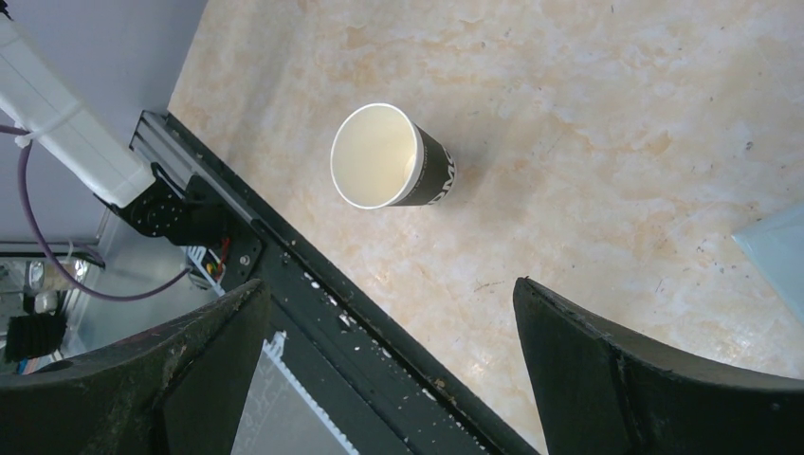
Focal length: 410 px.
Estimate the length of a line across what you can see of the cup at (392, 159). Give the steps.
Actual size ≈ 8.5 cm
Endpoints: (354, 205), (420, 128)
Size in pixels = √((420 − 354)² + (205 − 128)²) = 101 px
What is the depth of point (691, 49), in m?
0.321
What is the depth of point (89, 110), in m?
0.412
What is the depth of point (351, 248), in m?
0.484
